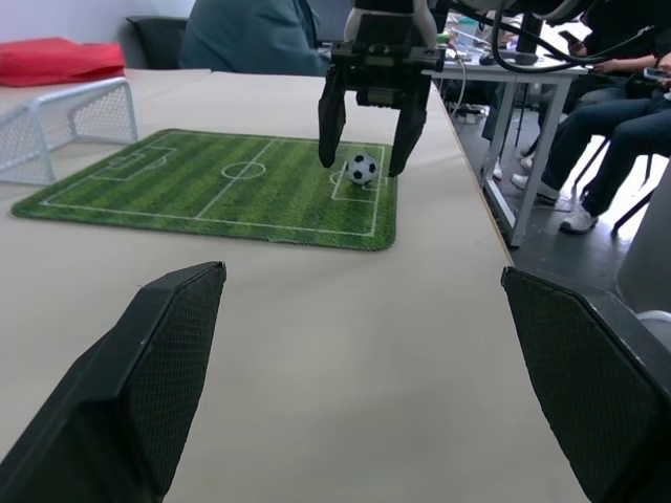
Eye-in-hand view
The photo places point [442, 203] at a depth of 28.3 centimeters.
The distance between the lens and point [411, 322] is 17.6 centimeters.
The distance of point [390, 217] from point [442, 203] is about 4.8 centimeters.
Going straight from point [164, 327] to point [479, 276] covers 17.4 centimeters.
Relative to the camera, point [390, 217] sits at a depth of 25.8 centimeters.
